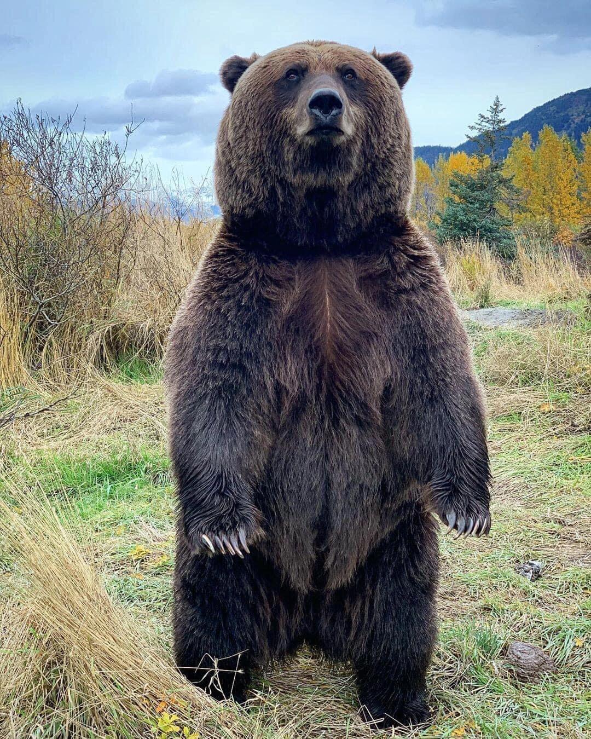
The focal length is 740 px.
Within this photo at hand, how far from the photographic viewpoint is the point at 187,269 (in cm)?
759

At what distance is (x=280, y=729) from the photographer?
8.16 ft

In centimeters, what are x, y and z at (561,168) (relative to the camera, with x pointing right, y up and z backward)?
(1807, 1365, -5025)

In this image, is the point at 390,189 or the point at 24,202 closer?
the point at 390,189

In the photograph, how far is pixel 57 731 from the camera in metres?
2.22

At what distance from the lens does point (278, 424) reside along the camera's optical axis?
8.14ft

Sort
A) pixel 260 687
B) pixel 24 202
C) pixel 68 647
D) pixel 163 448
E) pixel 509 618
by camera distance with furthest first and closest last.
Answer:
pixel 24 202, pixel 163 448, pixel 509 618, pixel 260 687, pixel 68 647

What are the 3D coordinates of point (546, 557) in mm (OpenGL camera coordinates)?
(1364, -1022, -4023)

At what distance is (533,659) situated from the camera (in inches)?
119

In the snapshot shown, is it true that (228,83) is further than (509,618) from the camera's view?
No

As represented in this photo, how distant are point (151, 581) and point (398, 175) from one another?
2.34 meters

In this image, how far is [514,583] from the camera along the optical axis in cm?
376

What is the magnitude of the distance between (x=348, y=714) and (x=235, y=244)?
5.90 feet

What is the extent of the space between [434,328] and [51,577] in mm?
1525

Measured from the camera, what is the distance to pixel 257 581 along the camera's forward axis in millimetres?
2615

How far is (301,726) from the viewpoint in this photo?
2723 millimetres

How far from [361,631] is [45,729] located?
1108 millimetres

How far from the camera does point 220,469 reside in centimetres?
242

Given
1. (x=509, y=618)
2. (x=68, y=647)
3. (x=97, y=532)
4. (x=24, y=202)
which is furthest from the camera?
(x=24, y=202)

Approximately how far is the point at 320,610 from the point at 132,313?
16.4ft

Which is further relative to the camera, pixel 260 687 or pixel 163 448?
pixel 163 448

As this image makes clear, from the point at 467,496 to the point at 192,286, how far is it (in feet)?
4.01

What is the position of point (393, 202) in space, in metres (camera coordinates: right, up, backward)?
(0.34, 0.58, -2.59)
